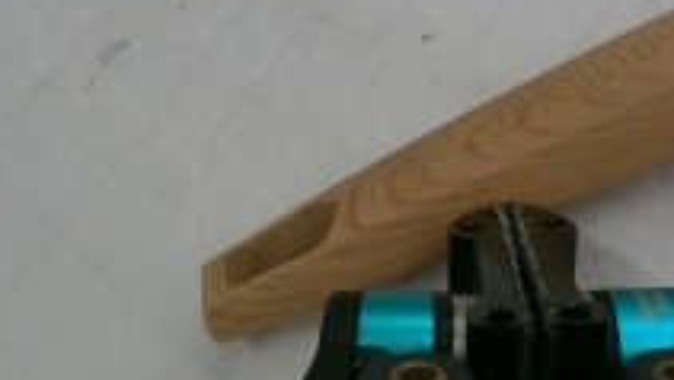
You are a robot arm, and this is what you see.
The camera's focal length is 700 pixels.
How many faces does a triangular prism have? Five faces.
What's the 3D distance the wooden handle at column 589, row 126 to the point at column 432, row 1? approximately 5.6 cm
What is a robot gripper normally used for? It is used to grasp and hold objects.
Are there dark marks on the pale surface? Yes, a few.
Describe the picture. A long piece of light brown wood with a slot near its end lies on a pale, marked surface, with a black and turquoise gripper in front.
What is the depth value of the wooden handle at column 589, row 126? approximately 10.1 cm
